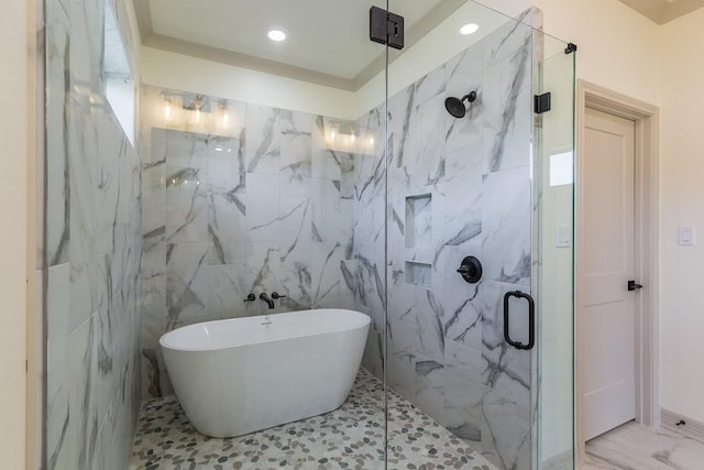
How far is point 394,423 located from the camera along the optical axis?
7.11 ft

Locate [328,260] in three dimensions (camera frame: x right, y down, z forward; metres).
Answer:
(-0.22, 0.23, 3.00)

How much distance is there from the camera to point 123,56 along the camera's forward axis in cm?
167

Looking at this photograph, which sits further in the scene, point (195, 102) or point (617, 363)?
point (195, 102)

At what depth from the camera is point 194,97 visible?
101 inches

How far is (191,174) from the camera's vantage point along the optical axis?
2.58 metres

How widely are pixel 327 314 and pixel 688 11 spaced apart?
3.25 m

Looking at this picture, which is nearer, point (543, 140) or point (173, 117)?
point (543, 140)

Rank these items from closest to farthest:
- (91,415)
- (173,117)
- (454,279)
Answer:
(91,415) < (454,279) < (173,117)

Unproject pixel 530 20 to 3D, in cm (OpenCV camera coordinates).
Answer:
(89, -107, 162)

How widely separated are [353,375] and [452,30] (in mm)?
2360

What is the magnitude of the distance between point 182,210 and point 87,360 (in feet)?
5.78

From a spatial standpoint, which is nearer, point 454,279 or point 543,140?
point 543,140

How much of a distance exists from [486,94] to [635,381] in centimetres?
219

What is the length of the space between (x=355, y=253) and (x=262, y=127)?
4.52ft

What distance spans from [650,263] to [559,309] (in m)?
1.08

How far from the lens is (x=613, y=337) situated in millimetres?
2131

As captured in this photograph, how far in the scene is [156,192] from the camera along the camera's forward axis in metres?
2.47

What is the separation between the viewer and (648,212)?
219 centimetres

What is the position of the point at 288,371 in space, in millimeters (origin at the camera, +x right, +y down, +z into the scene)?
(-402, 867, 2064)

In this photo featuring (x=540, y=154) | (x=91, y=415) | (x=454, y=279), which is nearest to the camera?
(x=91, y=415)

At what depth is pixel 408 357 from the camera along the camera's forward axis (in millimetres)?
2361

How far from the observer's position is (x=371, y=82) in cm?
268
